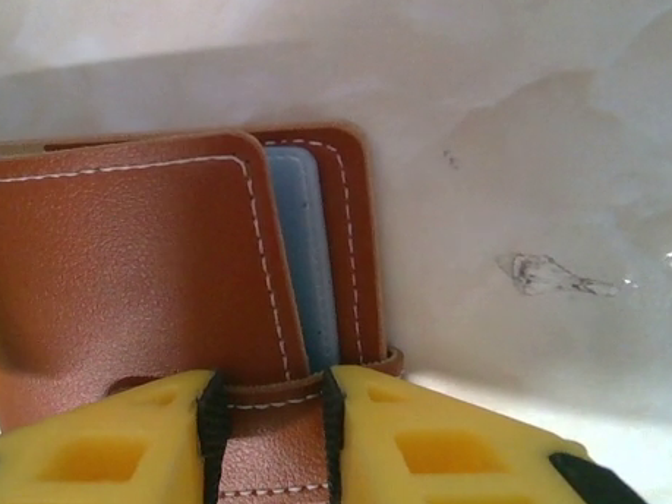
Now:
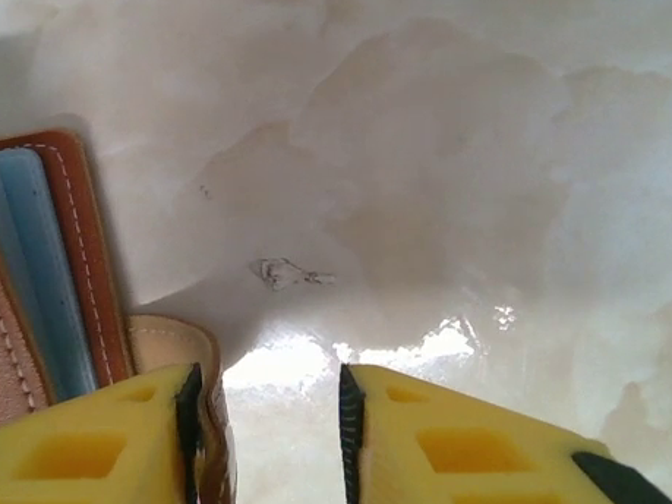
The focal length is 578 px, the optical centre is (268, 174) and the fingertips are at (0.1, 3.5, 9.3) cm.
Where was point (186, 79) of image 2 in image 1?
[447, 7]
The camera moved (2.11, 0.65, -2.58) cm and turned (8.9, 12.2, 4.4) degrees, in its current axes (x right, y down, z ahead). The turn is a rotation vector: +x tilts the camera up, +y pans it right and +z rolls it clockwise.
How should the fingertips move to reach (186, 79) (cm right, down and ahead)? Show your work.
Match in image 1: (447, 7)
Lens distortion: small
With the camera's turn undone = (447, 7) rotated by (-8.9, -12.2, -4.4) degrees = (306, 98)
Parallax in x = 306 − 186 = 120 px
Pixels from centre = 306 − 268 = 38 px
Depth = (focal length × move right − pixels from centre × move ahead) / parallax = (578 × 2.11 − 38 × (-2.58)) / 120 = (1219.58 − (-98.04)) / 120 = 1317.62 / 120 = 11.0 cm
Right of the camera = (x − centre x) × depth / focal length = (186 − 268) × 11.0 / 578 = -1.6 cm
Down from the camera = (y − centre y) × depth / focal length = (79 − 174) × 11.0 / 578 = -1.8 cm
Offset = (right, down, depth) − fingertips = (-1.6, -1.8, 11.0) − (0.1, 3.5, 9.3) = (-1.7, -5.3, 1.7) cm
If I closed now, would that point be between the fingertips? no
